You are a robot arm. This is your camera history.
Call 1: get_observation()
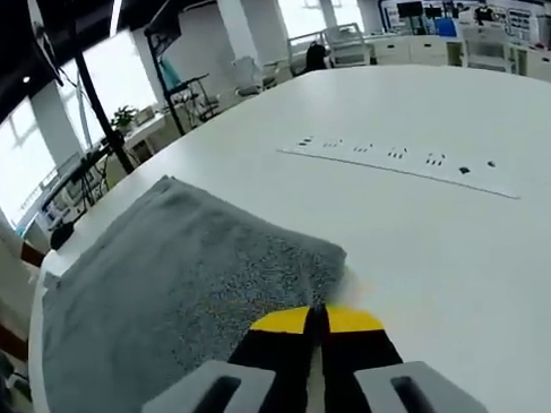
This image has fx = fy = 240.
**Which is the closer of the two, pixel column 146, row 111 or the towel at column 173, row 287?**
The towel at column 173, row 287, it seems.

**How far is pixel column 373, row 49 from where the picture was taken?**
It's about 201.3 cm away.

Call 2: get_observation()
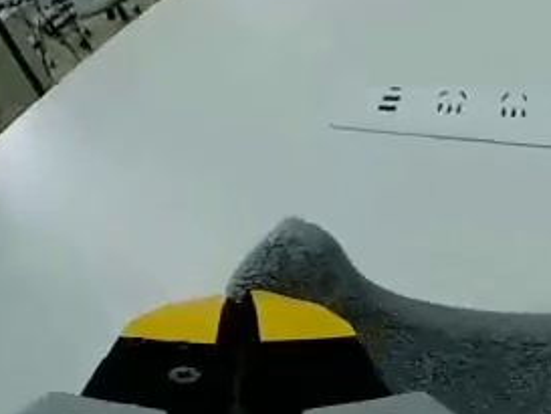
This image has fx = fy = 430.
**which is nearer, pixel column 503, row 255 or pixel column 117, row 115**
The nearer one is pixel column 503, row 255.

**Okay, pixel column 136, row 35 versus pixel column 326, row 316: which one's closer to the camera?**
Pixel column 326, row 316 sits closer.

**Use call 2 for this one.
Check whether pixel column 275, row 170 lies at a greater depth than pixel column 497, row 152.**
Yes.

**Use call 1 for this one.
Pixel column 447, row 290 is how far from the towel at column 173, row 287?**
approx 18.5 cm

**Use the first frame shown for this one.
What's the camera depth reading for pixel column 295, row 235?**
15.8 cm.

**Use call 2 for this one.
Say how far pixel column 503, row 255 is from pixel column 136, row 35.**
Looks like 56.1 cm.

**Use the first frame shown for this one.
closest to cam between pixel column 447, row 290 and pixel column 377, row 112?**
Pixel column 447, row 290.

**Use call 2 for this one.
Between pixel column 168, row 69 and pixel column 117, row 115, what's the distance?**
~7.9 cm

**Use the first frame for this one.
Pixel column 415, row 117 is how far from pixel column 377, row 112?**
They're about 6.6 cm apart.

